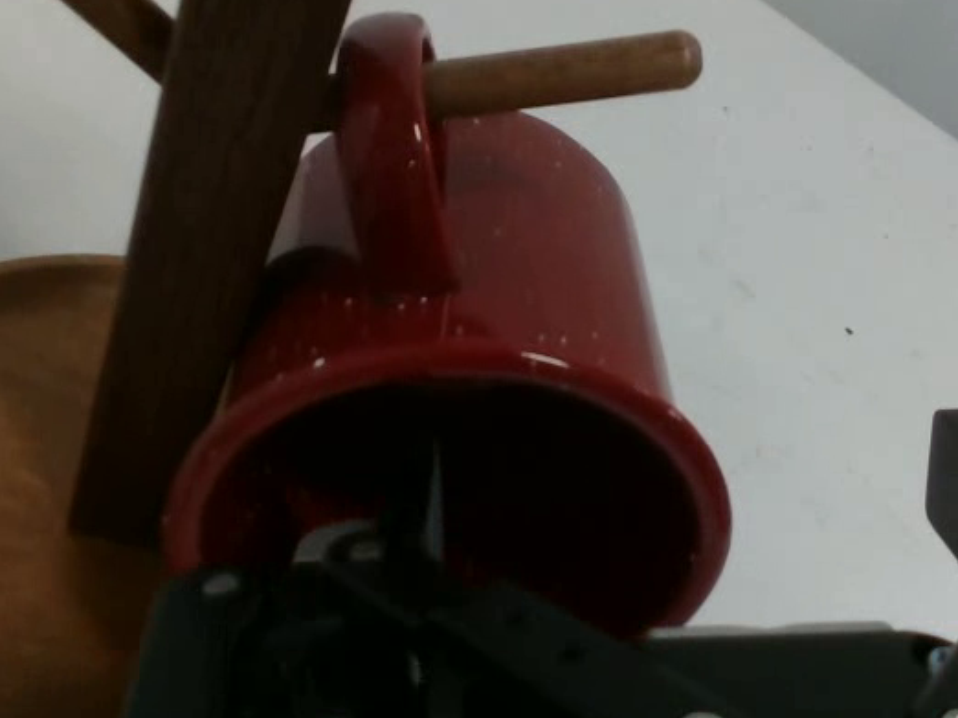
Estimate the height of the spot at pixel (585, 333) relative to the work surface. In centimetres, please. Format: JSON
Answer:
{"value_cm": 13.0}
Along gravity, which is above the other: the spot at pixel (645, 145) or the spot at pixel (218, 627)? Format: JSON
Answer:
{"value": "spot at pixel (218, 627)"}
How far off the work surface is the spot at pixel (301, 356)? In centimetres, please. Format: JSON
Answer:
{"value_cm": 11.7}
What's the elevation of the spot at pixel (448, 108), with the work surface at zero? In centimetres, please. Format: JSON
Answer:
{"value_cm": 14.9}
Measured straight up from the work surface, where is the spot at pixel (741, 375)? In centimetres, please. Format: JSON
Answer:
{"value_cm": 0.0}
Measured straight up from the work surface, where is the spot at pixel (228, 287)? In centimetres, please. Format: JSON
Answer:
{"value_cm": 10.5}
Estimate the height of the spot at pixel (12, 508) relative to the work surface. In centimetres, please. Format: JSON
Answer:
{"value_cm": 1.5}
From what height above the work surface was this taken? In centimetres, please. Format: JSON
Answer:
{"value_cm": 25.2}
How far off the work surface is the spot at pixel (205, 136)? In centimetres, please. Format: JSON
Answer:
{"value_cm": 13.5}
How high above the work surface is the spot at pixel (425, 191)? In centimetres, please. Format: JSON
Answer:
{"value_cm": 13.9}
